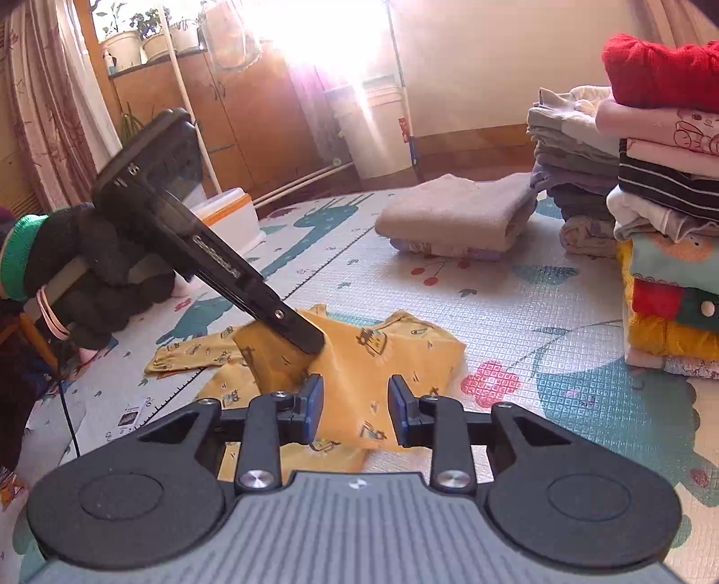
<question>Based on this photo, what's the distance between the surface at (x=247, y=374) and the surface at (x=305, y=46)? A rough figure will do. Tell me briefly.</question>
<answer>Close to 182 cm.</answer>
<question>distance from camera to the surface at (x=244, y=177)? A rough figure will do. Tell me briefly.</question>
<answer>Close to 164 cm.</answer>
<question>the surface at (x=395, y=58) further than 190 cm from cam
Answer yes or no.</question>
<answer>No</answer>
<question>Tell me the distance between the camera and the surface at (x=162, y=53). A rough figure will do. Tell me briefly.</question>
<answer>About 112 cm.</answer>
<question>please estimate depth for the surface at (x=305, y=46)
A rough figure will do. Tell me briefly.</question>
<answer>Somewhere near 144 cm.</answer>
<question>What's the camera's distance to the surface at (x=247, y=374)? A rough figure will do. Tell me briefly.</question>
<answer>45 cm.</answer>
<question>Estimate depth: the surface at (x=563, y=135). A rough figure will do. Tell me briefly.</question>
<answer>35 cm or so.</answer>
